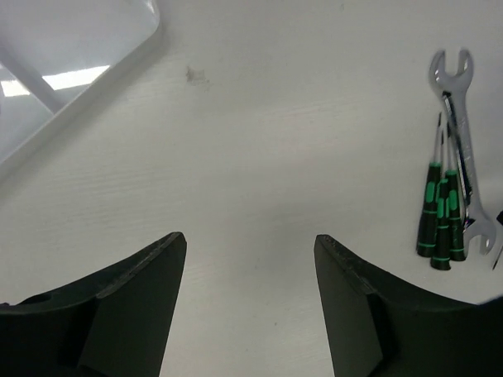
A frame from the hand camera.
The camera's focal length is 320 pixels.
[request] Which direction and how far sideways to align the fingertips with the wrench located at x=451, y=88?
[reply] 18.9 centimeters right
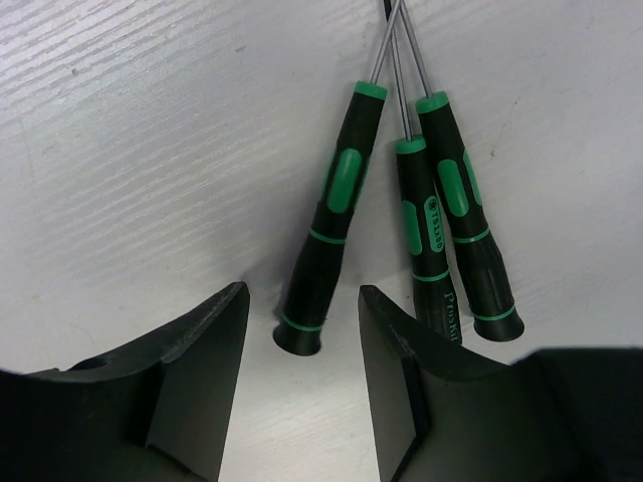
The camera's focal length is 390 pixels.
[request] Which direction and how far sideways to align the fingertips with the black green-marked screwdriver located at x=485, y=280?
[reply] 6.6 centimeters right
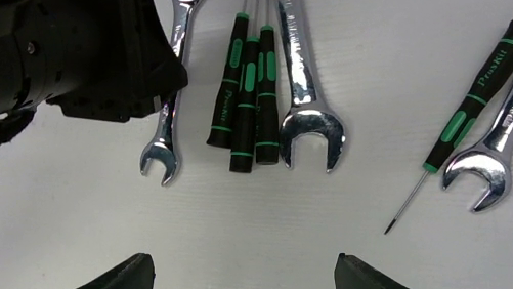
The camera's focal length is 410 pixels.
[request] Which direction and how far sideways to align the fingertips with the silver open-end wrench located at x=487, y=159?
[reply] 14.9 centimeters right
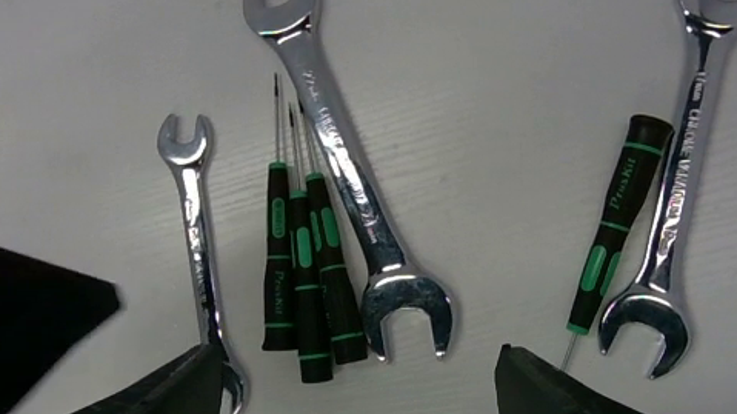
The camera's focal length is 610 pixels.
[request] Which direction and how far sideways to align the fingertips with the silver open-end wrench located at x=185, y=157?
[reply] 9.7 centimeters left
